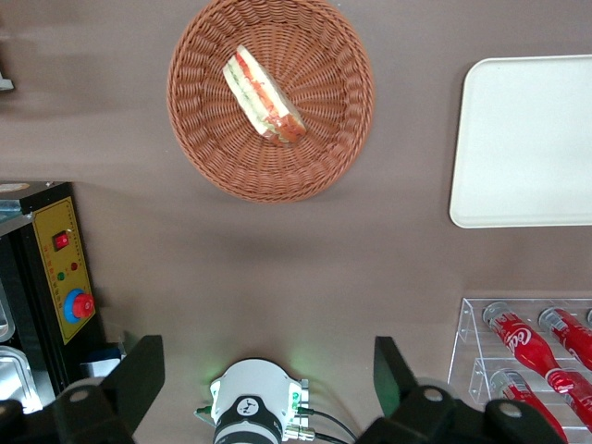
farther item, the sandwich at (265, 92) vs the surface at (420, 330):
The surface at (420, 330)
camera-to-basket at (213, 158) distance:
55.7 cm
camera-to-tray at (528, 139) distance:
56.7 cm
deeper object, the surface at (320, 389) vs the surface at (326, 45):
The surface at (320, 389)
